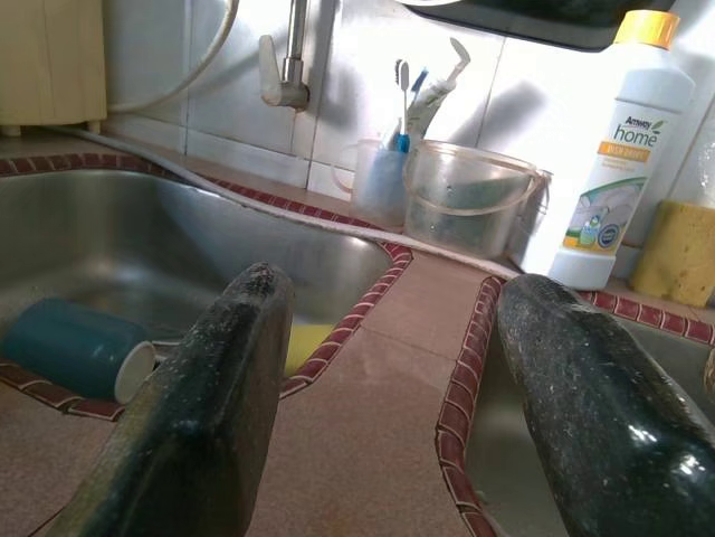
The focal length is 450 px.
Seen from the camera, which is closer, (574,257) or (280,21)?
(574,257)

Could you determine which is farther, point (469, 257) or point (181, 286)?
point (181, 286)

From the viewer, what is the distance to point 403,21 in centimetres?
49.3

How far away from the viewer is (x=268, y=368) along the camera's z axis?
0.08 metres

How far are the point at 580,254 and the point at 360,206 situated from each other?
22.7 centimetres

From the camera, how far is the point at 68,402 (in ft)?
0.62

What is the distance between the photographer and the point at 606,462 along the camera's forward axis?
0.198 ft

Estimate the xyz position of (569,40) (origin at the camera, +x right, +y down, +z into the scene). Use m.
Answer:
(0.207, -0.217, 0.438)

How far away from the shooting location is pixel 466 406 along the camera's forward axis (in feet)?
0.80

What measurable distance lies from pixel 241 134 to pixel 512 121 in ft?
1.13

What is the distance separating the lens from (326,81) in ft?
1.77

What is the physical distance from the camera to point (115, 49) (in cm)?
62.0

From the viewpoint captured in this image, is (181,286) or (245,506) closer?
(245,506)

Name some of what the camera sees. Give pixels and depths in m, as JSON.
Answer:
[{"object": "teal cup", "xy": [74, 348], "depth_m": 0.363}]

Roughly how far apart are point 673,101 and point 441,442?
0.34 m

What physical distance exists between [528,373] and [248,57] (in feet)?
1.91

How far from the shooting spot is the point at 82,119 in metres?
0.59

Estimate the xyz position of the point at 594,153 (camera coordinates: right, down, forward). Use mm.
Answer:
(198, -90, 374)
